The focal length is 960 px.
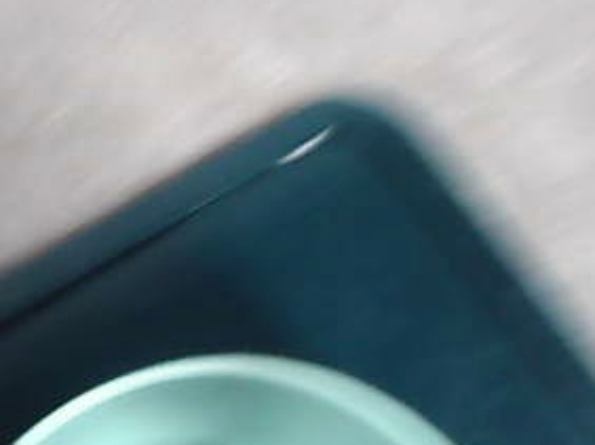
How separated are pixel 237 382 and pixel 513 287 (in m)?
0.11

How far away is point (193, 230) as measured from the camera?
26.3 centimetres

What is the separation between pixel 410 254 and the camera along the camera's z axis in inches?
11.05

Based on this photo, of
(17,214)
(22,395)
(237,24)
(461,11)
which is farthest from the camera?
(461,11)

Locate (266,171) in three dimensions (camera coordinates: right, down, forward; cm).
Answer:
(-0.9, -1.4, 27.7)

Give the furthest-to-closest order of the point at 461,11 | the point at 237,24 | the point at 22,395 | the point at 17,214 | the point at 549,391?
the point at 461,11 → the point at 237,24 → the point at 549,391 → the point at 17,214 → the point at 22,395

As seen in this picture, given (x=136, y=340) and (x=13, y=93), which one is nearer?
(x=136, y=340)

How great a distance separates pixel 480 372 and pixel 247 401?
9.2 cm

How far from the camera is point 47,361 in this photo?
236mm

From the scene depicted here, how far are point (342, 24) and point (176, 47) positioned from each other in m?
0.06

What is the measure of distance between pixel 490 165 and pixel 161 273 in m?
0.11

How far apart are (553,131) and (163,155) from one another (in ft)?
0.42

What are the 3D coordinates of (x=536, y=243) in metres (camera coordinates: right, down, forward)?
(0.072, 0.007, 0.299)

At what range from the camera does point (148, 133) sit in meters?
0.27

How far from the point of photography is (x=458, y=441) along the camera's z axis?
261mm

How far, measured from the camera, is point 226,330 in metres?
0.26

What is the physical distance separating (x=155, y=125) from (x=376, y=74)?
74mm

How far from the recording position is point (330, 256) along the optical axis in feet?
0.89

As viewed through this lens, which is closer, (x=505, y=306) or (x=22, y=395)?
(x=22, y=395)

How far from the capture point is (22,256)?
0.810 ft

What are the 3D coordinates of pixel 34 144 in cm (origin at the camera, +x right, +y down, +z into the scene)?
(-7.2, -2.2, 26.2)

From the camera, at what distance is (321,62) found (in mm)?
302

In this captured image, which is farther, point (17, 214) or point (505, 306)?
point (505, 306)
